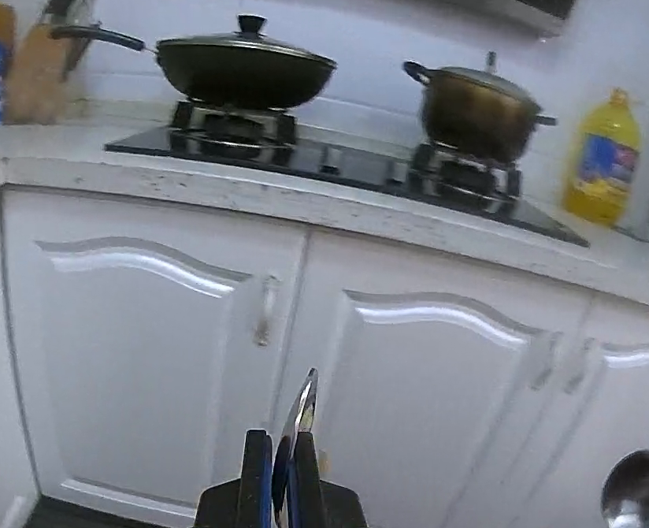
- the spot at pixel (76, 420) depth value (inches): 29.1
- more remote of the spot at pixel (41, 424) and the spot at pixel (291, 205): spot at pixel (41, 424)
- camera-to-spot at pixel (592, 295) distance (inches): 26.7
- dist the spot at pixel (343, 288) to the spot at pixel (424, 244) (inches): 5.0
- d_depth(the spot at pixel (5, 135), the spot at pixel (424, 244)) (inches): 3.7
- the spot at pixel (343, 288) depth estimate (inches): 26.1
